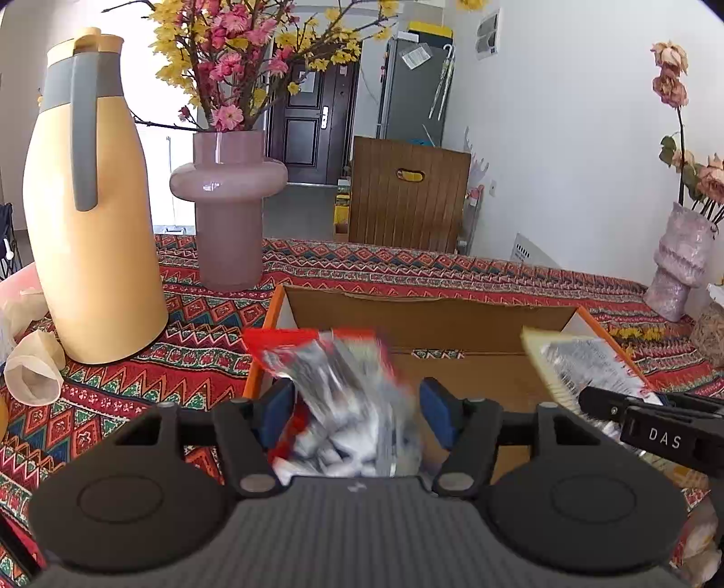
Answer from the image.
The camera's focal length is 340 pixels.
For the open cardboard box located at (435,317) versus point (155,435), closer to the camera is point (155,435).
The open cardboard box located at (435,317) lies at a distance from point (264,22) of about 13 inches.
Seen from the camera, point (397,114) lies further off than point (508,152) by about 42 inches.
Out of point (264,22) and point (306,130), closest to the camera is point (264,22).
